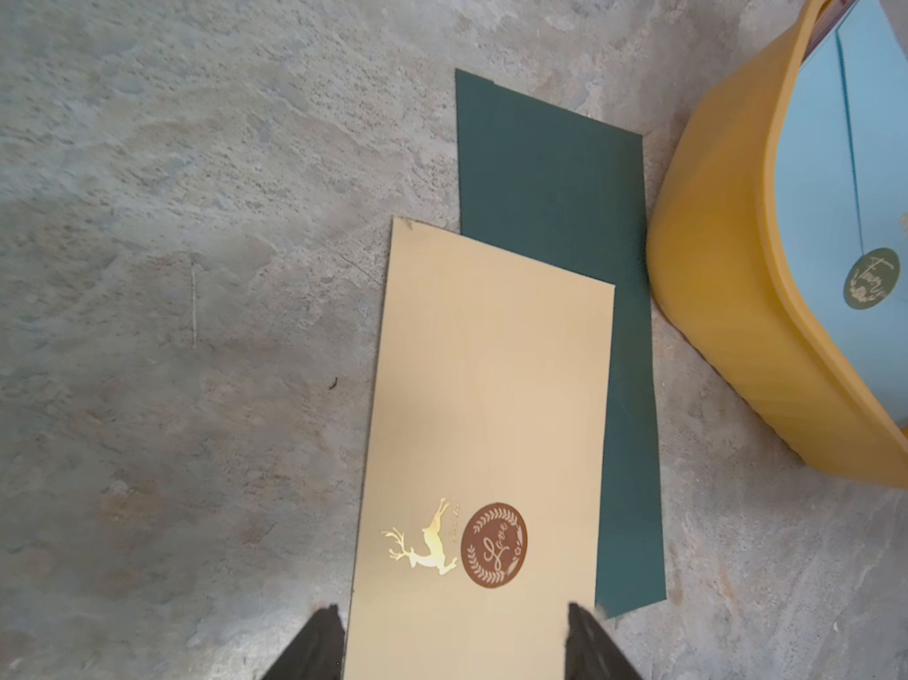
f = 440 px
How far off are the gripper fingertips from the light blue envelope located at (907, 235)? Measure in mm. about 286 mm
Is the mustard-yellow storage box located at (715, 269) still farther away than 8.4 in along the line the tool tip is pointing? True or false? false
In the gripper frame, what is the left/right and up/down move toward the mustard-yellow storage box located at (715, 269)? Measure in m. right: 0.108 m / up: 0.040 m
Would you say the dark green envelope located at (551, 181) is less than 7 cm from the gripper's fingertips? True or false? false
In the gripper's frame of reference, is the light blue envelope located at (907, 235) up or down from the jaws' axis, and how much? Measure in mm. up: 44 mm
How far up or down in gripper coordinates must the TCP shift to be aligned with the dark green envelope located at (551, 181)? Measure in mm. up: 70 mm
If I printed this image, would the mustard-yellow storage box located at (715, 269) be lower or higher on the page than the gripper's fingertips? higher
